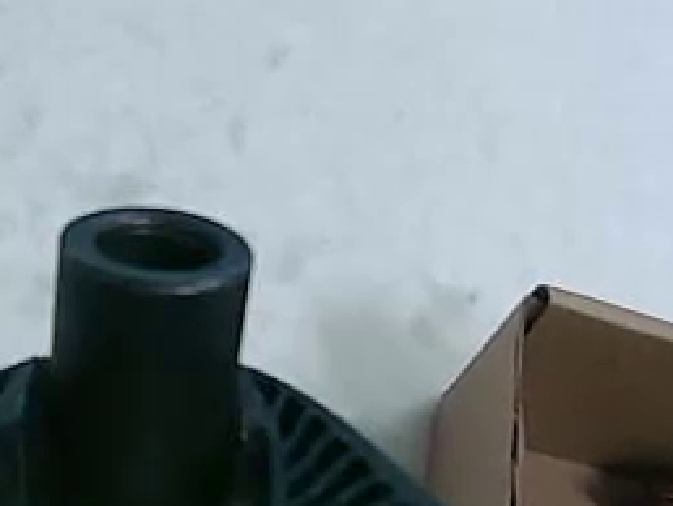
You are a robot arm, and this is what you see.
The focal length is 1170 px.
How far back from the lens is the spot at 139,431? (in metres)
0.124 m
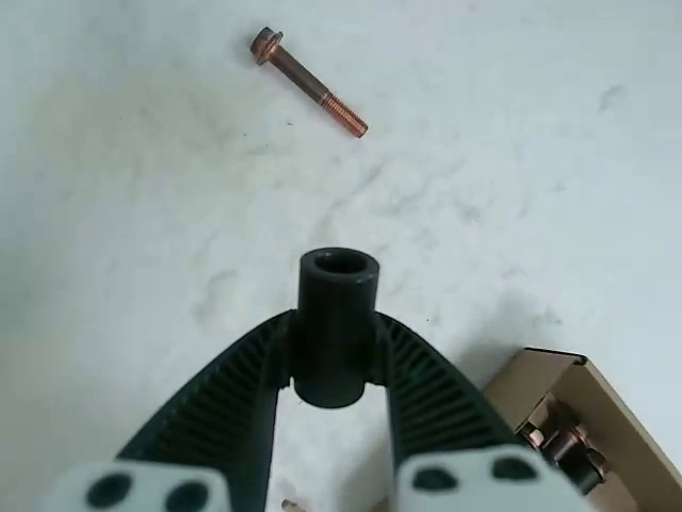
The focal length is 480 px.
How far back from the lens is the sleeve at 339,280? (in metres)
0.117 m
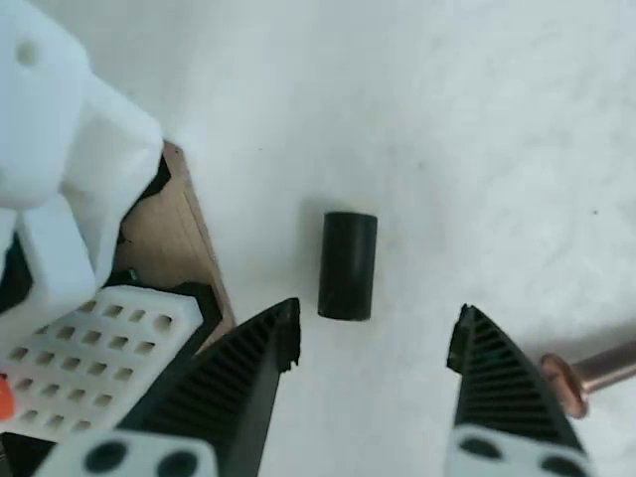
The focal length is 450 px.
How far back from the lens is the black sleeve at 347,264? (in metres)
0.143 m
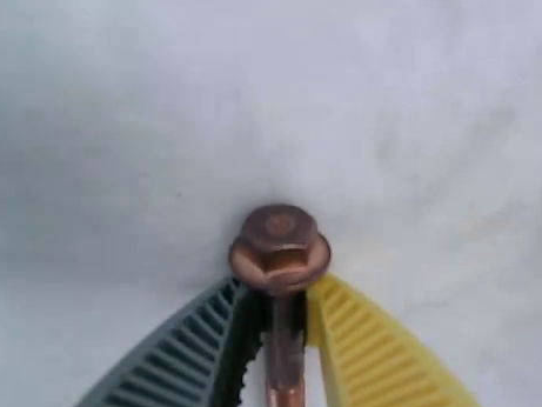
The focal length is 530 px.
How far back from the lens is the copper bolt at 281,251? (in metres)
0.104 m
